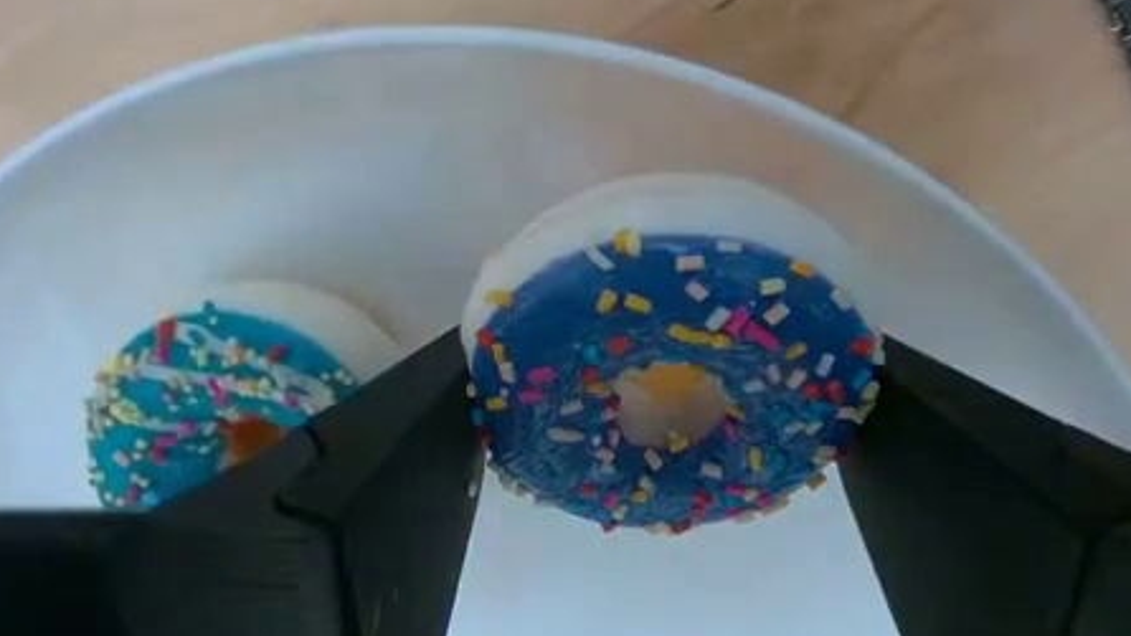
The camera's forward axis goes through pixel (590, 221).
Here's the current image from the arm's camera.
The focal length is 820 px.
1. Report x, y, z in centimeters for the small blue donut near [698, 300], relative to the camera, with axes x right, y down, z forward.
[1.1, 0.8, 8.1]
